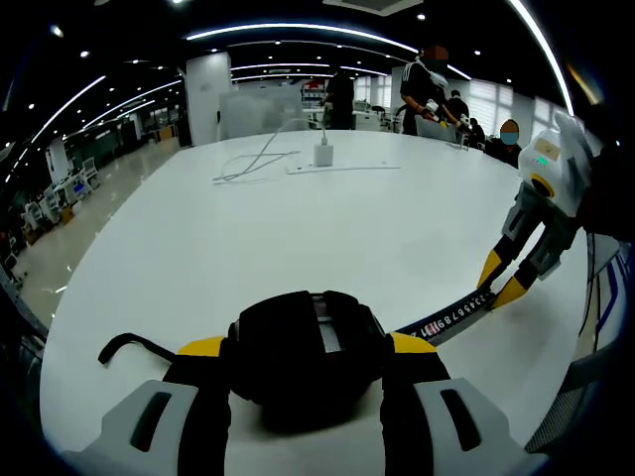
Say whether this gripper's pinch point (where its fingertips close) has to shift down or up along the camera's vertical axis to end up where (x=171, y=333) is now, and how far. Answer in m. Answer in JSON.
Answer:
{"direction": "down", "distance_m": 0.029}

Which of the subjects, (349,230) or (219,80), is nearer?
(349,230)

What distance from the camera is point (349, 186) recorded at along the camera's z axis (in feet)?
1.294

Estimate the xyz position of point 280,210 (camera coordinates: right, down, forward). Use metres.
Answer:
(-0.052, -0.047, 0.321)

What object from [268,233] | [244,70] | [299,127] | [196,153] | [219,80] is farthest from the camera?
[244,70]

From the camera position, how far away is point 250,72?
4.387 meters

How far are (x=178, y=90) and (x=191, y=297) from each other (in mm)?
5616

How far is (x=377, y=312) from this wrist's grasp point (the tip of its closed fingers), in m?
0.086

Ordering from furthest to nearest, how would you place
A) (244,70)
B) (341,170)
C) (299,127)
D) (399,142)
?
(244,70) > (299,127) > (399,142) > (341,170)

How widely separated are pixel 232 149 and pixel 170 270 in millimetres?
611

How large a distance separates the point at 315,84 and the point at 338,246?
6.263 meters

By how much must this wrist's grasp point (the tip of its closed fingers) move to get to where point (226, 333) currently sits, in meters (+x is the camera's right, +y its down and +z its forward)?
(-0.079, 0.022, 0.045)

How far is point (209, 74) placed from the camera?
3.124 meters

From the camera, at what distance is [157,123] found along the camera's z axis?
11.450 feet

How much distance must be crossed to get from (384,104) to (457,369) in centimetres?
673.8

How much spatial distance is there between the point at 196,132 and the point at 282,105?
417.6 centimetres

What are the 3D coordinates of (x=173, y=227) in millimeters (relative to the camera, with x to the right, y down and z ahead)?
(-229, -22, 288)

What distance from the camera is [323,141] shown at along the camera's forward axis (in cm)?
44.5

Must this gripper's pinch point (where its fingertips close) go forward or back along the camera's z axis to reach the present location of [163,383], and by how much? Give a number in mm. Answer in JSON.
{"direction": "back", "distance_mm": 64}

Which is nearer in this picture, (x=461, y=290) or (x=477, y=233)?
(x=461, y=290)

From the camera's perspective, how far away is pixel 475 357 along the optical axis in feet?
0.425

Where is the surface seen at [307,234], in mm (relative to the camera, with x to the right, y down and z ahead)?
(-9, -9, 273)

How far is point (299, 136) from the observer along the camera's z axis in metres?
0.827

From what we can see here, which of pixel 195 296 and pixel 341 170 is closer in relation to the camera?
pixel 195 296

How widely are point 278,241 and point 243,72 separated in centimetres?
657.8

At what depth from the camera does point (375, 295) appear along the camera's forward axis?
7.77 inches

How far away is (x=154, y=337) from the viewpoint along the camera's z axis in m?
0.144
